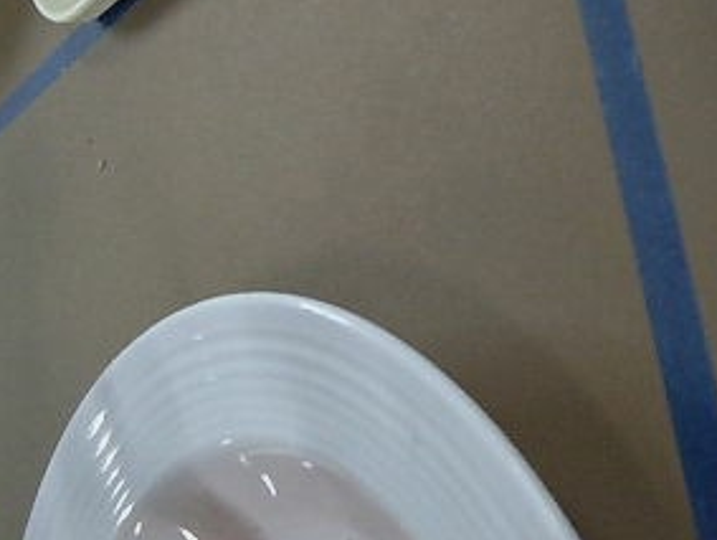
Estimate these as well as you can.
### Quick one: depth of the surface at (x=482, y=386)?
It's about 231 millimetres away.

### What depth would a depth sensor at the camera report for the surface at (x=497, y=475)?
Close to 181 millimetres.

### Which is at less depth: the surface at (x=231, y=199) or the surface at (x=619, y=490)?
Pretty sure it's the surface at (x=619, y=490).

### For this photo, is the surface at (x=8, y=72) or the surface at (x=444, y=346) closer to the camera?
The surface at (x=444, y=346) is closer to the camera.

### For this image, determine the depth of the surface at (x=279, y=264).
That's 286 millimetres.

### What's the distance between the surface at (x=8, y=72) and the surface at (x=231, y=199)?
I'd say 158 millimetres.

